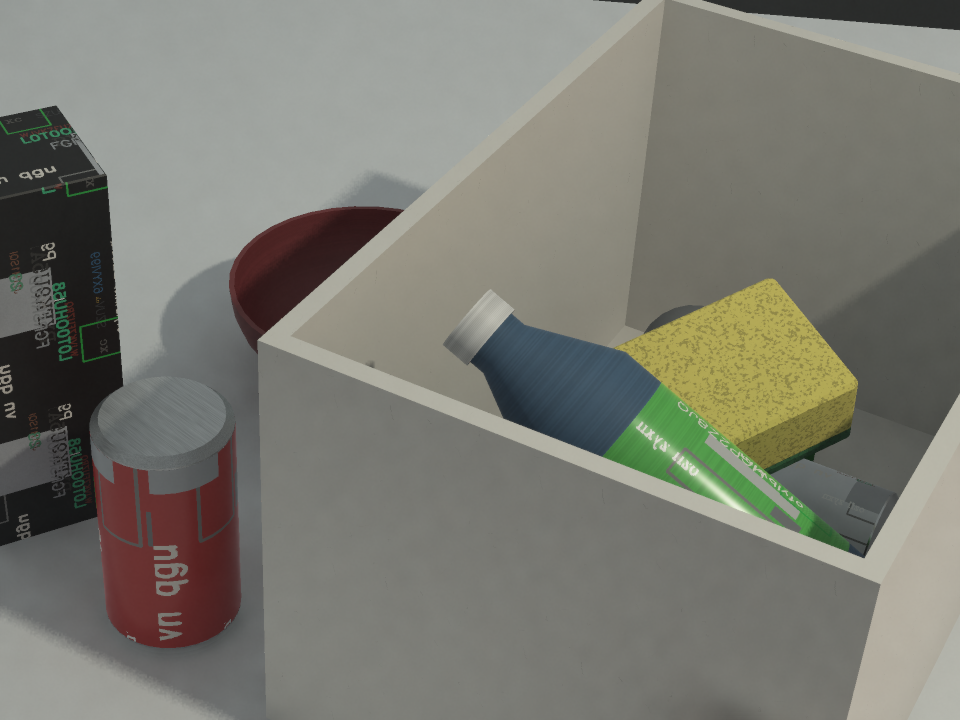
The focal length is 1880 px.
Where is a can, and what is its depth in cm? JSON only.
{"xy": [167, 511], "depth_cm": 85.1}
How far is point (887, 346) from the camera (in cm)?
105.2
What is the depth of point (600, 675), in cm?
74.9
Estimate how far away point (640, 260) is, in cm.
110.6
